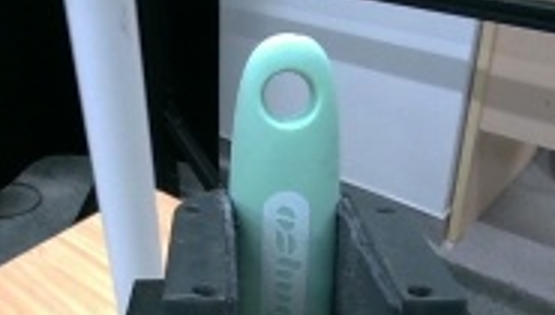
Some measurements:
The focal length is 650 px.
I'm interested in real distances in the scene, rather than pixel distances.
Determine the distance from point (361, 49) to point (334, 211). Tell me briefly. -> Looks like 157 cm.
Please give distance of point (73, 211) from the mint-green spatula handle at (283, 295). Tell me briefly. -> roughly 182 cm
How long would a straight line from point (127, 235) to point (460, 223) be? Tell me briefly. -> Straight line: 159 cm.
